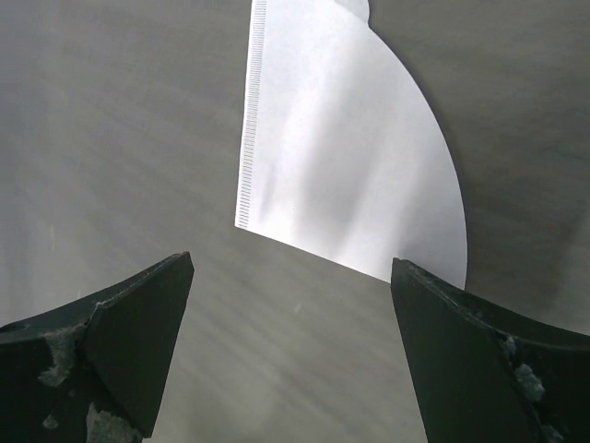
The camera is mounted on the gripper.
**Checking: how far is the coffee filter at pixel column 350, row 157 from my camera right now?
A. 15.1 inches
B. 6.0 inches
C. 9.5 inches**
B

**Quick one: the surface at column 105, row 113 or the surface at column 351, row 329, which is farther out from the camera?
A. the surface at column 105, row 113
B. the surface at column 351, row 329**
A

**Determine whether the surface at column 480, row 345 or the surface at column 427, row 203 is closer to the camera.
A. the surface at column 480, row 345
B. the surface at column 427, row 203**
A

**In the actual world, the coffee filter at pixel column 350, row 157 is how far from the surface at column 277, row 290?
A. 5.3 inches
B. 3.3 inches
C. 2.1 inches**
B

